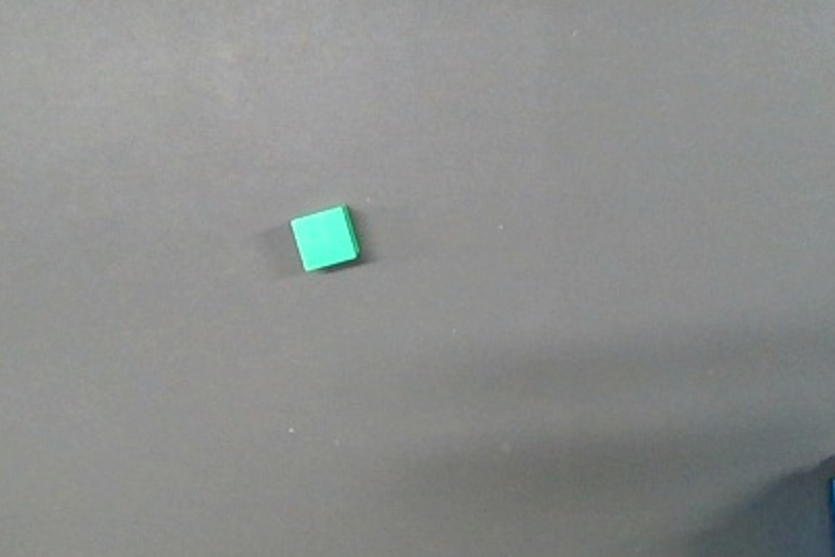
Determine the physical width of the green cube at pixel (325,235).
Maybe 3.9 cm.
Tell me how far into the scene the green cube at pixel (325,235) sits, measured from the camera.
Close to 53.4 cm.
